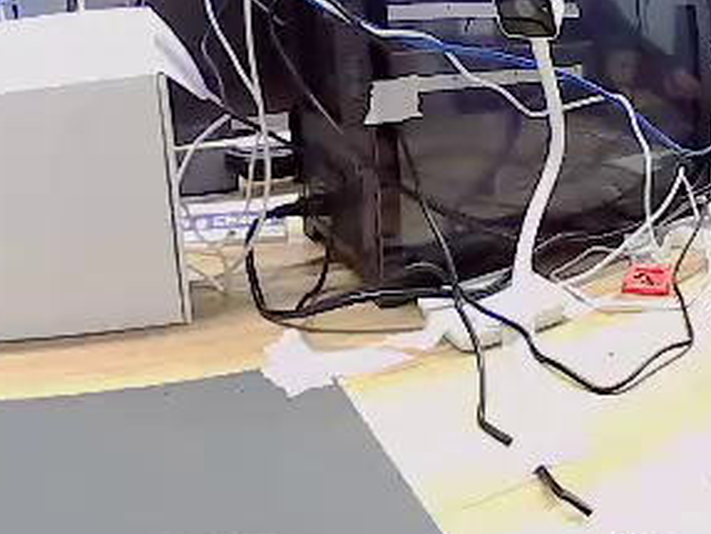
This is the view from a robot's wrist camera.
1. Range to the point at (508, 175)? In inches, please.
22.1 inches
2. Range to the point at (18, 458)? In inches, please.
14.0 inches
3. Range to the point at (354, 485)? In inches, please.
13.4 inches
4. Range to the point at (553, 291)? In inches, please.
19.8 inches
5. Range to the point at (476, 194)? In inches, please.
21.9 inches
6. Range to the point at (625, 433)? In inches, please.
13.7 inches
